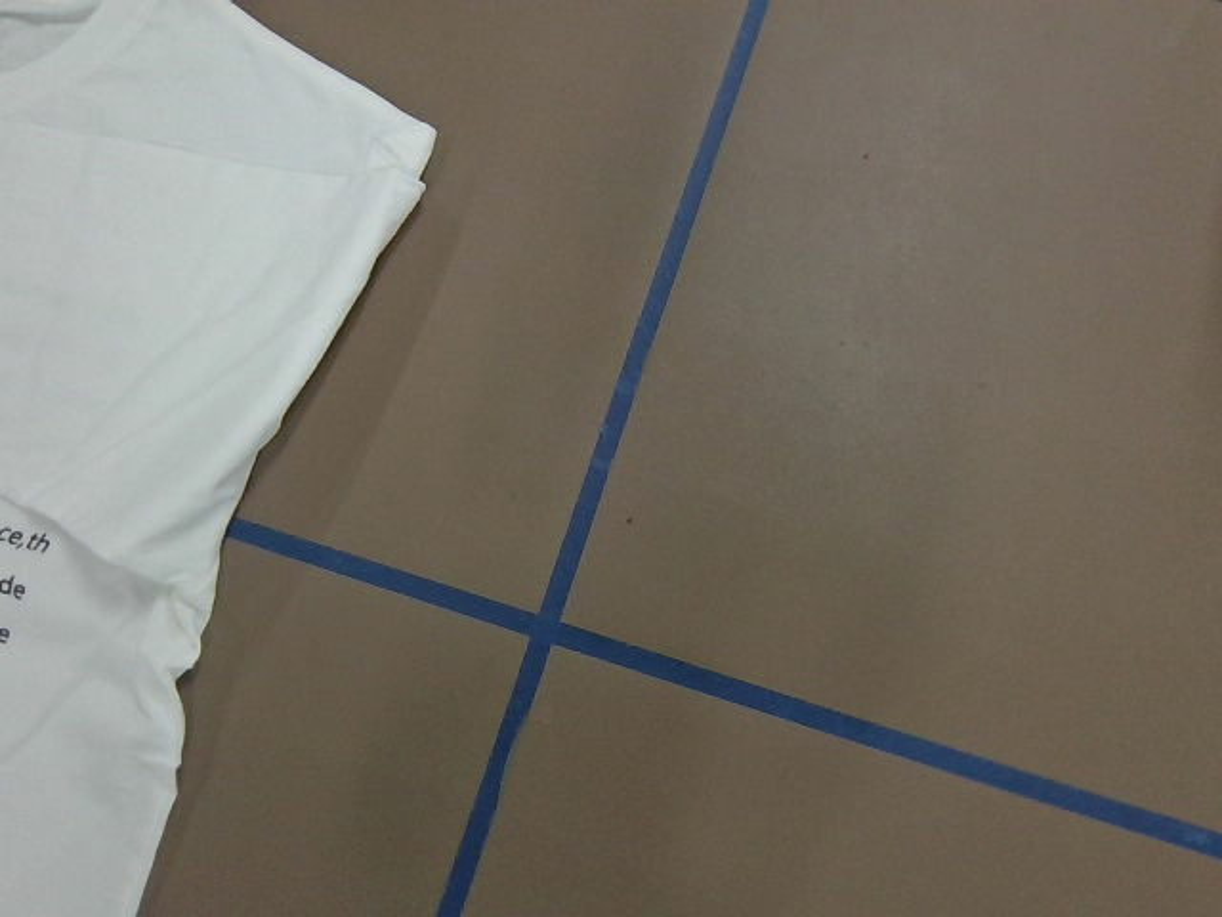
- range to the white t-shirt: 44.6cm
